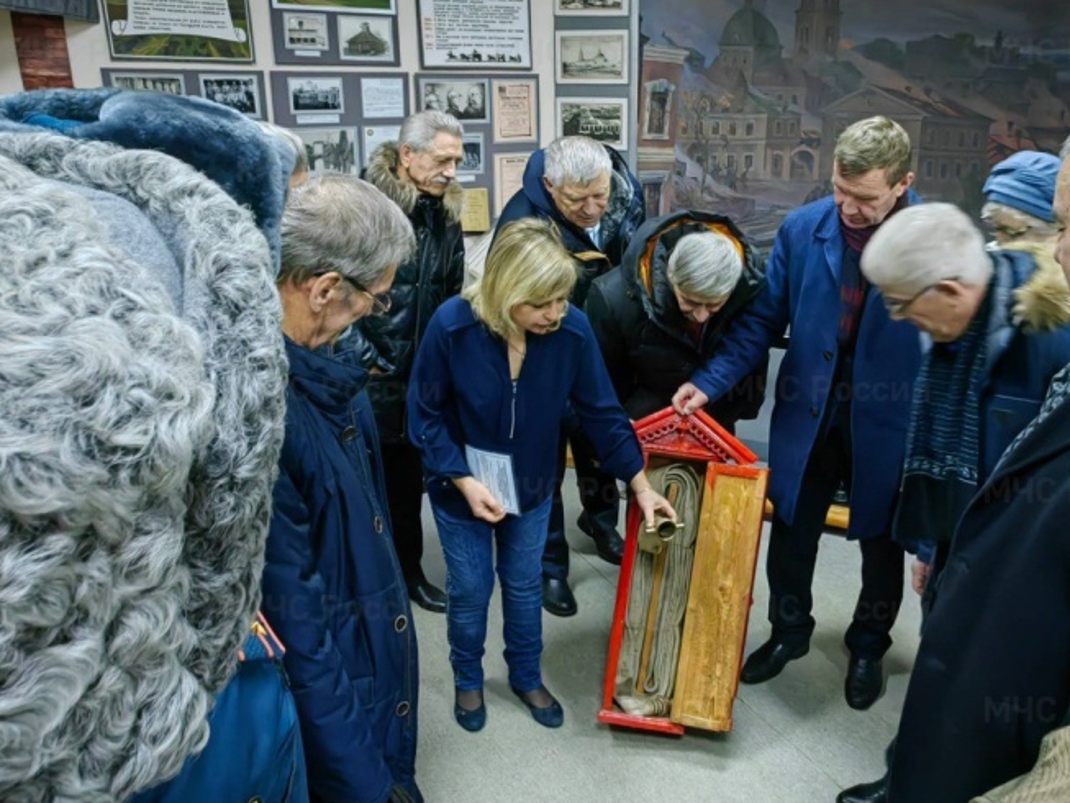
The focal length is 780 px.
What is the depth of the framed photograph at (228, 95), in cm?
370.3
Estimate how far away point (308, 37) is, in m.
3.811
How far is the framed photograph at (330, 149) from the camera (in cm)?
399.4
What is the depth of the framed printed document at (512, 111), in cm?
442.6
